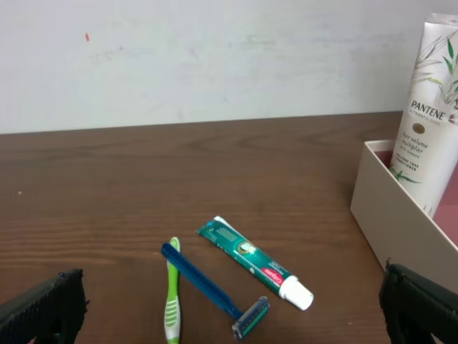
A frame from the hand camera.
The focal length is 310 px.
The TCP reaches the green toothbrush located at (172, 307) after a tool-frame translation of 4.4 centimetres left, 13.8 centimetres down and 10.8 centimetres forward.
To line the gripper up with the blue razor located at (246, 319), it should move 1.6 centimetres right and 14.0 centimetres down.
The lateral offset of the toothpaste tube located at (218, 232) from the gripper fingertips is 0.8 centimetres left.
For the fingertips to be even with the toothpaste tube located at (218, 232), the arm must advance 19.5 centimetres.
